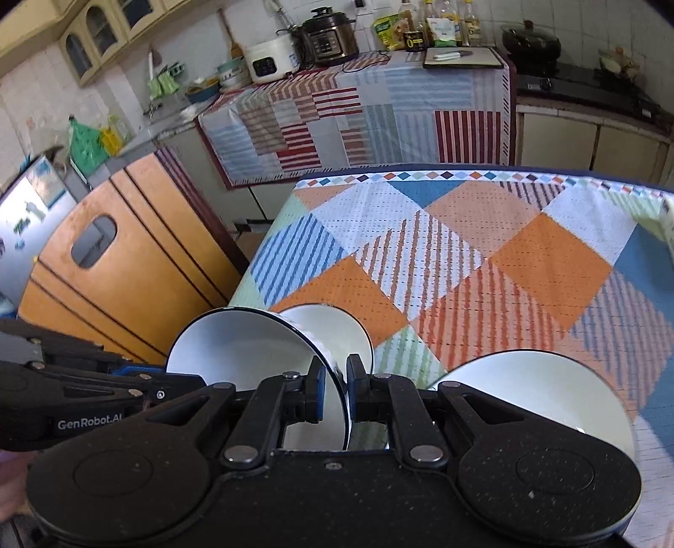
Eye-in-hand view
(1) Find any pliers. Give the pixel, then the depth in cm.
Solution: No pliers in view, so I can't say.
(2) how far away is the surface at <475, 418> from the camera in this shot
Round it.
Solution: About 7 cm from the camera.
